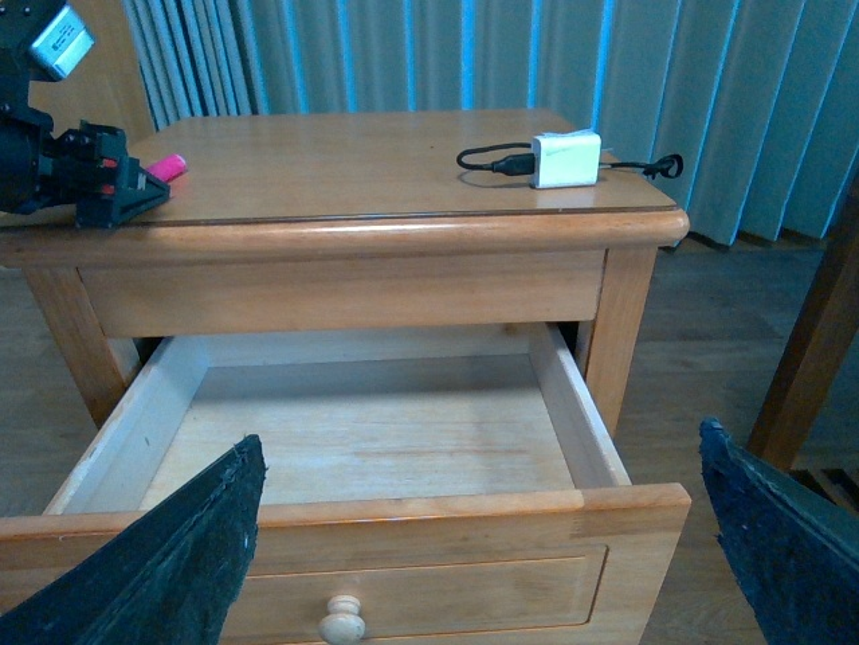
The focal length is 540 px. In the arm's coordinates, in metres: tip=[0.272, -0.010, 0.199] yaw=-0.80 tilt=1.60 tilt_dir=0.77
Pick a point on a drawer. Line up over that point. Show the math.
Drawer: pixel (364, 445)
Spot straight below the gripper: (470, 640)
Offset right in the picture: about -0.072 m
Offset up in the picture: about 0.278 m
Picture right, in the arm's axes = (cos(yaw), sin(yaw)) = (cos(-0.80), sin(-0.80)) = (0.697, -0.717)
Picture up, in the arm's axes = (-sin(yaw), cos(yaw)) = (0.717, 0.697)
Move = offset right * picture right + offset up * picture up = -0.072 * (0.697, -0.717) + 0.278 * (0.717, 0.697) = (0.149, 0.245) m
Goal = tip + move = (0.272, -0.010) + (0.149, 0.245) = (0.421, 0.235) m
Distance to move = sqrt(0.149^2 + 0.245^2) = 0.287 m
Lined up already (within 0.02 m)? 0.287 >= 0.02, so no
